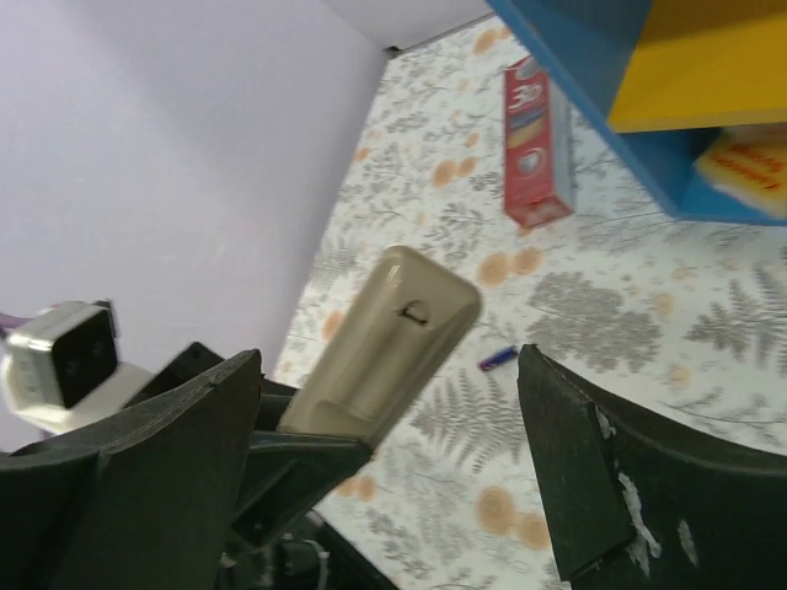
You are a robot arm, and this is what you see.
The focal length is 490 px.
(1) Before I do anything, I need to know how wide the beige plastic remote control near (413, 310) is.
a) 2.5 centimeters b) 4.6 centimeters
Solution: b
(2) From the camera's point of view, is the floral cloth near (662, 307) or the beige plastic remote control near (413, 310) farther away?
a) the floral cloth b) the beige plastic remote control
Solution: a
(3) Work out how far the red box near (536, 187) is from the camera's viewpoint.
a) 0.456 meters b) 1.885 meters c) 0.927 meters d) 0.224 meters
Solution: a
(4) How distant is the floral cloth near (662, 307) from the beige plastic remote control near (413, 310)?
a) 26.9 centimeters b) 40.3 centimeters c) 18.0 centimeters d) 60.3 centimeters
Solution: a
